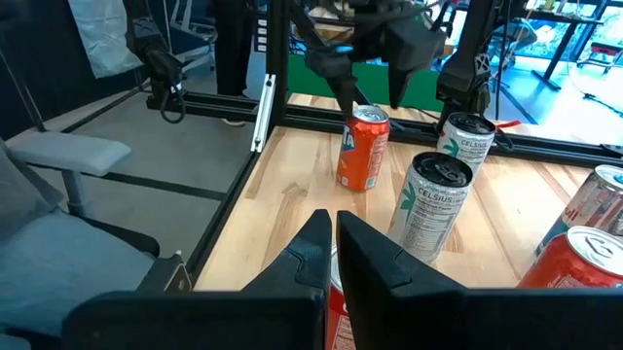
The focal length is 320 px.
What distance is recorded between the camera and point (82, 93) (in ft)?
7.87

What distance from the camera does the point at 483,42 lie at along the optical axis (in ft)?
1.70

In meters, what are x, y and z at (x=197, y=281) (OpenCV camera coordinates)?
(-0.123, 0.120, 0.346)

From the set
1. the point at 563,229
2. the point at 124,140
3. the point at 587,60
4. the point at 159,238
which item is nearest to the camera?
the point at 563,229

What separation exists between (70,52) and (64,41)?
81mm

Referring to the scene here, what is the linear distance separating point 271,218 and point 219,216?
7.0 centimetres

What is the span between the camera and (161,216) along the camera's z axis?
158.4 cm

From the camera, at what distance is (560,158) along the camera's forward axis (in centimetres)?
62.7

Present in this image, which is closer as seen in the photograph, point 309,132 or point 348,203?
point 348,203

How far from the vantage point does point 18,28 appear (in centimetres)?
191.5

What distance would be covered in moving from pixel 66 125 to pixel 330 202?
8.184ft

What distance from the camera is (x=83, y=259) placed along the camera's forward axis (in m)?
0.45

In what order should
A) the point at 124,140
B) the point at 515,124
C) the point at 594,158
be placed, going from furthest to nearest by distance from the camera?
the point at 124,140 → the point at 515,124 → the point at 594,158

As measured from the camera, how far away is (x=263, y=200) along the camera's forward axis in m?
0.47

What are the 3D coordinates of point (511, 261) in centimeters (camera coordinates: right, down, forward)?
(26.2, 11.5, 40.7)

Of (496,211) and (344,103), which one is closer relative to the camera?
(344,103)

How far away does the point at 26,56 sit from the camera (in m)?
1.99

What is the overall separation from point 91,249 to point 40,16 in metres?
2.35

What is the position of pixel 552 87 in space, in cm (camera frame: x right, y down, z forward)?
(295.8, -102.9, 381.5)

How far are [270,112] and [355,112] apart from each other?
0.715 ft

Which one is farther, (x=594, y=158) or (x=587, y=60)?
(x=587, y=60)

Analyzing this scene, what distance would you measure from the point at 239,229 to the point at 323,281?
37.0 centimetres

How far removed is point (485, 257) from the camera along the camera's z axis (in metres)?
0.41
